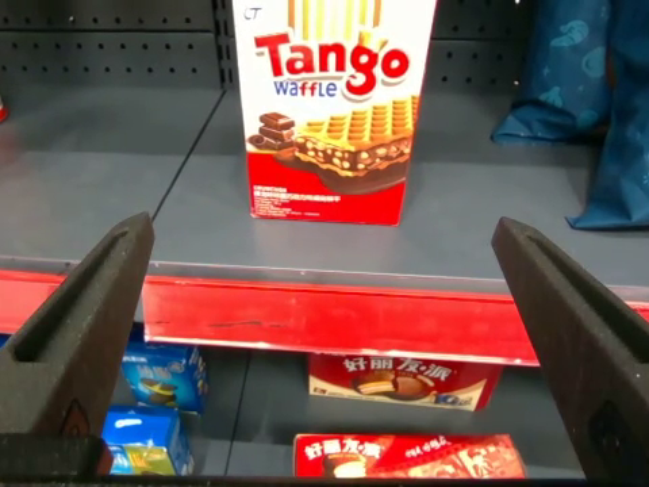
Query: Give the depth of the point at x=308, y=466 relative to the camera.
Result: The point at x=308, y=466 sits about 48.8 cm away.
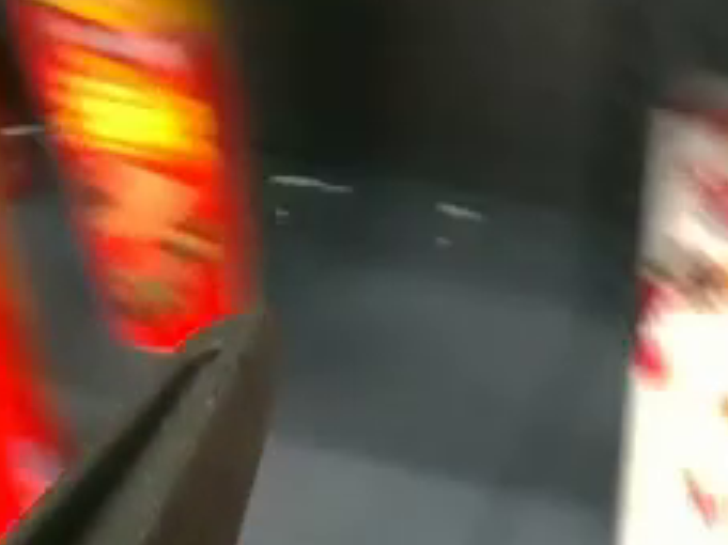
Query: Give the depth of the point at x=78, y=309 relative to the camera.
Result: The point at x=78, y=309 sits about 59.9 cm away.
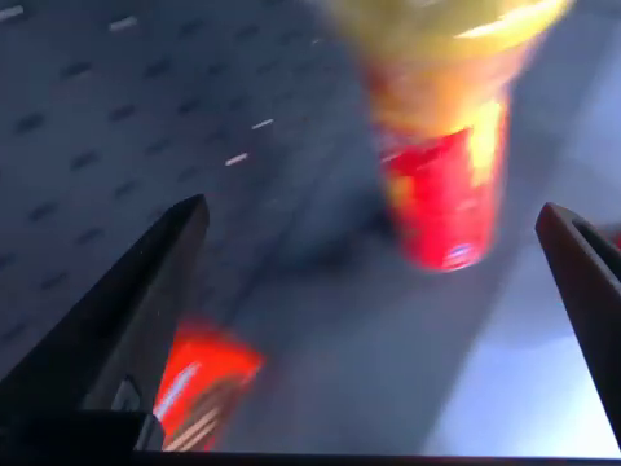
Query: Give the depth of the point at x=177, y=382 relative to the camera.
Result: The point at x=177, y=382 sits about 21.1 cm away.
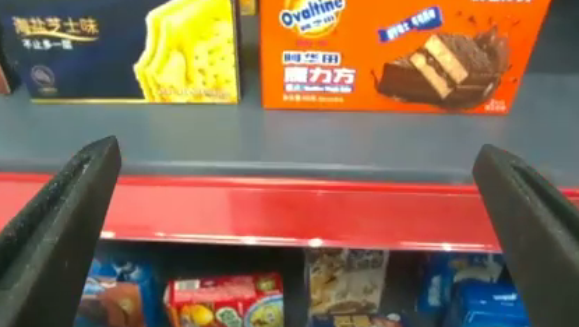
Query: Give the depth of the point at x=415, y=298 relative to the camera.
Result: The point at x=415, y=298 sits about 68.1 cm away.
